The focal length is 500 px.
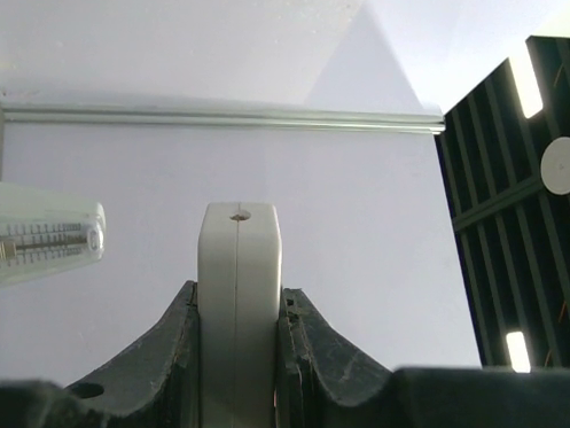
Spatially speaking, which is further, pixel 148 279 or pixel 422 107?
pixel 422 107

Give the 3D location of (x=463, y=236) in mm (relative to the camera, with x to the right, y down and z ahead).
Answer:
(986, 129, 2799)

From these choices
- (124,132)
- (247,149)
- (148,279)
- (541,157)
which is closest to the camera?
(148,279)

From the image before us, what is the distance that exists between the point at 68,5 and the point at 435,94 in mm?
741

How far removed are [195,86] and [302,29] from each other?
0.233 m

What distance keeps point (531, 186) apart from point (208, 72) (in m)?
1.878

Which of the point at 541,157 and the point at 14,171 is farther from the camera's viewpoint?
the point at 541,157

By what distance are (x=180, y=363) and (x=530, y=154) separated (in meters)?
2.520

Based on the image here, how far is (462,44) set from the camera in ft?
3.058

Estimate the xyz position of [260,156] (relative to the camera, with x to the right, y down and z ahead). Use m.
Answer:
(-0.052, -0.119, 1.043)

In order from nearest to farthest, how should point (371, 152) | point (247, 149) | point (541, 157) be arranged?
point (247, 149)
point (371, 152)
point (541, 157)

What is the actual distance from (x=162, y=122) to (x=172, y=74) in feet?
0.427

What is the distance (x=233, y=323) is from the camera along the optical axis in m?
0.114

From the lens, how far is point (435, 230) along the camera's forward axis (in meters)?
1.105

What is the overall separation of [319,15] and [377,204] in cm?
43.0

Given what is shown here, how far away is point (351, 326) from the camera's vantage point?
98.0 cm

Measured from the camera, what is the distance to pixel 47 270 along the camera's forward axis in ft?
1.186

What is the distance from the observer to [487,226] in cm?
265.4

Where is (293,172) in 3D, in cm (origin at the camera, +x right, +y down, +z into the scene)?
(1.5, -8.6, 105.2)

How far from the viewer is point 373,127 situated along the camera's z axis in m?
1.145

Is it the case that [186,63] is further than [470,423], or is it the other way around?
[186,63]

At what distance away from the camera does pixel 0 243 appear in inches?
13.38

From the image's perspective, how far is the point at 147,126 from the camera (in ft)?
3.260
